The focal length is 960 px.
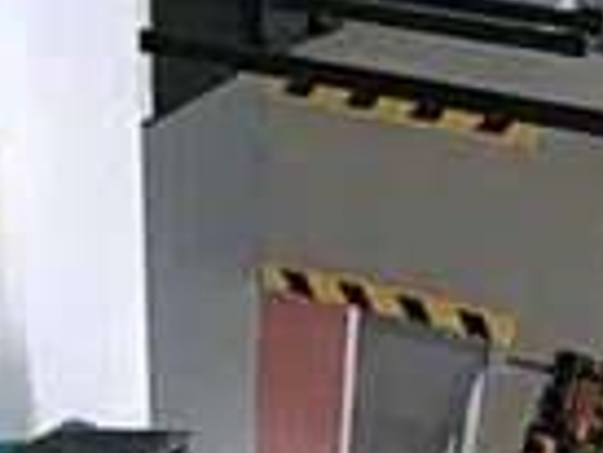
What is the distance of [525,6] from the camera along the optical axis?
260.3cm

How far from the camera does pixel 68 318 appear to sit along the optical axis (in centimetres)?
74.6

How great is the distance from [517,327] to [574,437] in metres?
9.232

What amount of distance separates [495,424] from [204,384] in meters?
6.449

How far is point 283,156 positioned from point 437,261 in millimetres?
545

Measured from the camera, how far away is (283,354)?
11.361ft

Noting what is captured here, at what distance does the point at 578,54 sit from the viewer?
7.926ft

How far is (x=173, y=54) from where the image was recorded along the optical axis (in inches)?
77.48

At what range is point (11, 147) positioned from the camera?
0.648 meters

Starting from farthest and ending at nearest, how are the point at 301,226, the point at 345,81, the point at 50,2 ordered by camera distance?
the point at 301,226 > the point at 345,81 > the point at 50,2

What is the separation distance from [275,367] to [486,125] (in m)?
1.263

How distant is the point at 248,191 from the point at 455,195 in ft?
1.948

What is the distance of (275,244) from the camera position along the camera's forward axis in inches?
117.91

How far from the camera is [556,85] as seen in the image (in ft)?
8.840

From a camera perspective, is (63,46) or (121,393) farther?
(121,393)

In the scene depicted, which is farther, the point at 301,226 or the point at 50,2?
the point at 301,226

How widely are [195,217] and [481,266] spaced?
2.626ft

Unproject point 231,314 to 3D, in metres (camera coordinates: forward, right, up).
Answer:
(2.964, -0.190, -0.256)

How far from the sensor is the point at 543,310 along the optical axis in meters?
2.710

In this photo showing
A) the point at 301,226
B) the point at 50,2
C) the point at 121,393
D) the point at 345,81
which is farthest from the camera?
the point at 301,226

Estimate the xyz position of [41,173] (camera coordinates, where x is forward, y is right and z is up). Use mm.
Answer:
(680, -164, 36)

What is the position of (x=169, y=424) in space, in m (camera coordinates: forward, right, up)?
(2.784, -0.336, -0.533)
